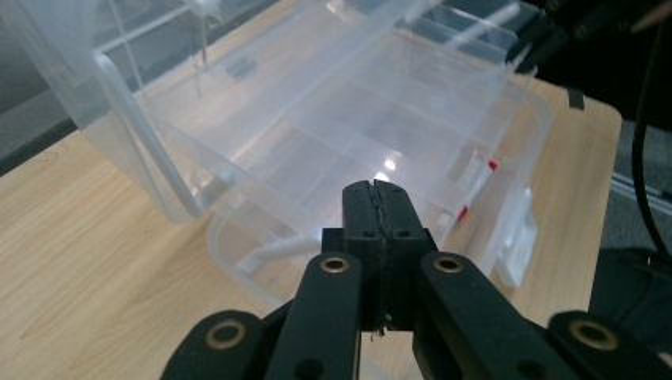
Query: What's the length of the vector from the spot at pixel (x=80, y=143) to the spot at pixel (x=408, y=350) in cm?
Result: 44.8 centimetres
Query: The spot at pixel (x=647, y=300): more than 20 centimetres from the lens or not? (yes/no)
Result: Yes
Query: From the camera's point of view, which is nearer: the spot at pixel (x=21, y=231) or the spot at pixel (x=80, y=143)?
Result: The spot at pixel (x=21, y=231)
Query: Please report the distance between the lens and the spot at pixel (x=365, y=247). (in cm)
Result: 8.2 centimetres
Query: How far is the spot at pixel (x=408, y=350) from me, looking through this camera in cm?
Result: 30.3 centimetres
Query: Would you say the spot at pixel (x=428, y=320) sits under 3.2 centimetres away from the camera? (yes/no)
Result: No
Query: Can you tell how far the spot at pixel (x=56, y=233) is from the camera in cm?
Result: 35.1 centimetres
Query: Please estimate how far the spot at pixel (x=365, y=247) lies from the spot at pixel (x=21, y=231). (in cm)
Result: 42.7 centimetres
